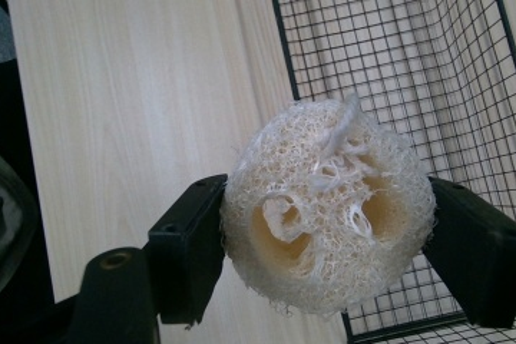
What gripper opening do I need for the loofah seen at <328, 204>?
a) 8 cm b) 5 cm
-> b)
